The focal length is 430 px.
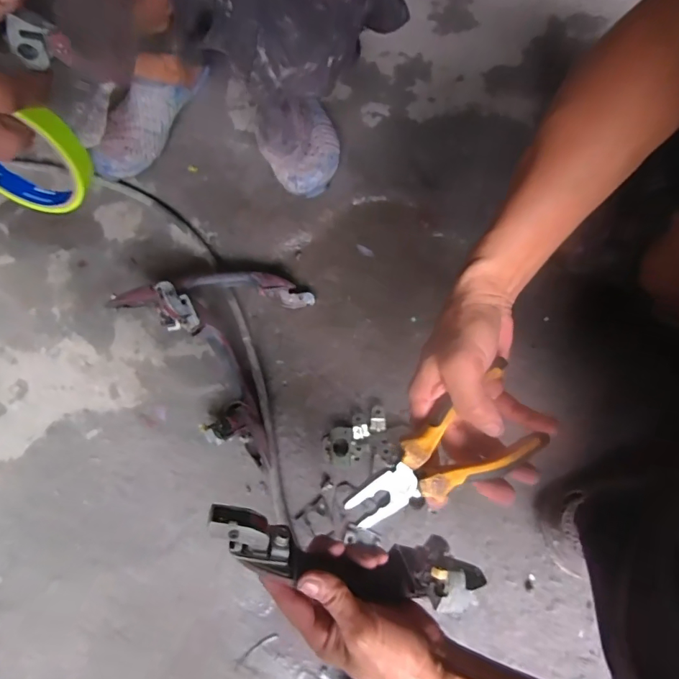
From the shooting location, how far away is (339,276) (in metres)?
0.657

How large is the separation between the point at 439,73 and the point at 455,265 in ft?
1.185

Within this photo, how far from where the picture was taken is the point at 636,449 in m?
0.531

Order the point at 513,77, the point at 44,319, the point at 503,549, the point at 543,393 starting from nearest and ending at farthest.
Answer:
the point at 503,549
the point at 543,393
the point at 44,319
the point at 513,77

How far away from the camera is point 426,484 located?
313 mm

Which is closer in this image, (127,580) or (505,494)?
(505,494)

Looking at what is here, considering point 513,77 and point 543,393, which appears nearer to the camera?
point 543,393

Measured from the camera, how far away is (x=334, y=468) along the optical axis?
1.873 ft

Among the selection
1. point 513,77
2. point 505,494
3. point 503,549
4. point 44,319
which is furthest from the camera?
point 513,77

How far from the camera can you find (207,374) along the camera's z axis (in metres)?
0.616

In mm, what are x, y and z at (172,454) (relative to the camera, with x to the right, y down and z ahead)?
(-227, 156, 585)

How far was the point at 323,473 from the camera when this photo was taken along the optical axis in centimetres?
57.0

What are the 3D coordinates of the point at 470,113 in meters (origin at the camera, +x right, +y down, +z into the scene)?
(0.218, -0.376, 0.716)

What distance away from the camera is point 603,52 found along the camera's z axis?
302 millimetres

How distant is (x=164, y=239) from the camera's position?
66.1 centimetres

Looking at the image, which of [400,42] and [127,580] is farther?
[400,42]

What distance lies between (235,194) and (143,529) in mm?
502

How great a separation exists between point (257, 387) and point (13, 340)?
375mm

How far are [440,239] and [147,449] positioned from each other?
0.521m

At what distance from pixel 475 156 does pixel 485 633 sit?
0.660 meters

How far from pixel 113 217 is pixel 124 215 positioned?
0.064ft

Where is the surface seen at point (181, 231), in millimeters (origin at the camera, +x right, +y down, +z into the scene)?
(-242, -166, 659)

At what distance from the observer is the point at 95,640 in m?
0.517
